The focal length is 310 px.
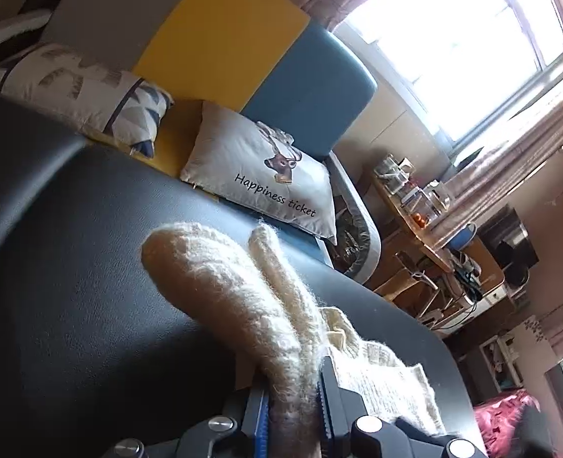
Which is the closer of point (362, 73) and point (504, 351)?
point (362, 73)

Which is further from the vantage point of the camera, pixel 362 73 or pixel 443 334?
pixel 443 334

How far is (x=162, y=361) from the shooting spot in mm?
210

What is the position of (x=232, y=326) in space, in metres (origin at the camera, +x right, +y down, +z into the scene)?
(-0.018, 0.035, 0.107)

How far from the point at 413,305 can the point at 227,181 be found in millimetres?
1536

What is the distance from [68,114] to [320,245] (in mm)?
845

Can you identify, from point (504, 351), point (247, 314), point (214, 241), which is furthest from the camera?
point (504, 351)

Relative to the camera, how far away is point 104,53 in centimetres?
70.6

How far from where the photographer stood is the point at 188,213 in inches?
14.13

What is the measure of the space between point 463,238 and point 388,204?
38.04 inches

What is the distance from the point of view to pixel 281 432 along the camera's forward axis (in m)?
0.083

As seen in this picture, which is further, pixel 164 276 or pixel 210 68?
pixel 210 68

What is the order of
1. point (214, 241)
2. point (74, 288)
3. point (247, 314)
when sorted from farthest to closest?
point (74, 288) > point (214, 241) > point (247, 314)

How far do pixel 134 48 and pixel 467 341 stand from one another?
121.40 inches

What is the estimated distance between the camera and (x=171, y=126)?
869 millimetres

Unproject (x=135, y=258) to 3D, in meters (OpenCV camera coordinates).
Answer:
(-0.137, 0.023, 0.263)

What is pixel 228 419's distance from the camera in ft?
0.239

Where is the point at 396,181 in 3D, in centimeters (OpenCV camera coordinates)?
(55.6, -24.6, 142.3)

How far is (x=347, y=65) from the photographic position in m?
0.983

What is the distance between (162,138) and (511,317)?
3048 mm

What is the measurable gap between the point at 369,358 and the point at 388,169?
4.136 feet

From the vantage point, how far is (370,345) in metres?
0.376

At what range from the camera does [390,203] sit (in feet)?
4.328
